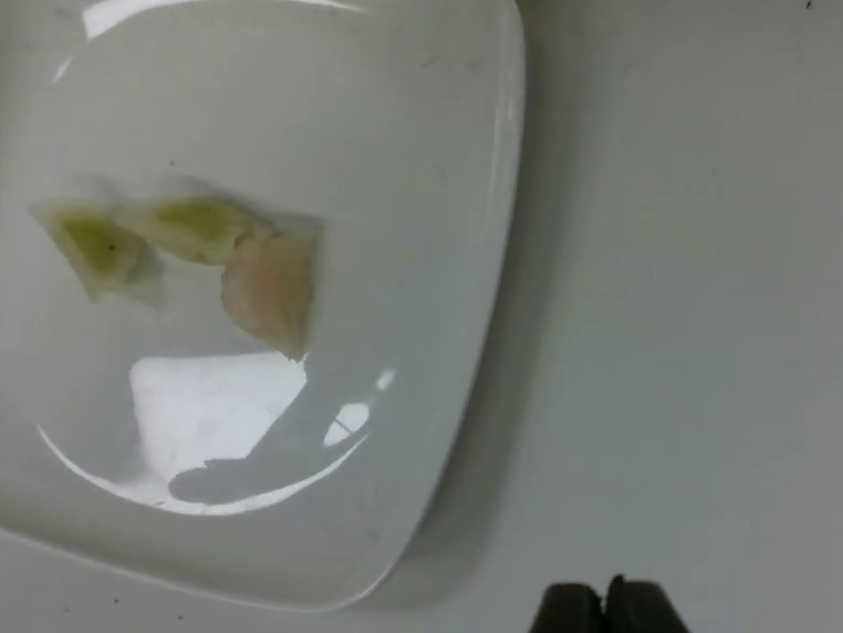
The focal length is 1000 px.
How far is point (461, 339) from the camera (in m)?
0.347
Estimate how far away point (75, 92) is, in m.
0.404
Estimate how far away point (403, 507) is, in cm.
34.8
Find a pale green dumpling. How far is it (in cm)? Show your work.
Position in the image: (190, 227)
Endpoints: (175, 255), (203, 195)
Size in the image = √((203 − 175)² + (255 − 195)²) = 66 px
Physical size ≈ 2.5 cm
Distance = focal length × physical size ÷ size in the image = 1000 × 2.5 ÷ 66 = 37.9 cm
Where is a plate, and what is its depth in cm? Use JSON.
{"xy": [220, 467], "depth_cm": 37.0}
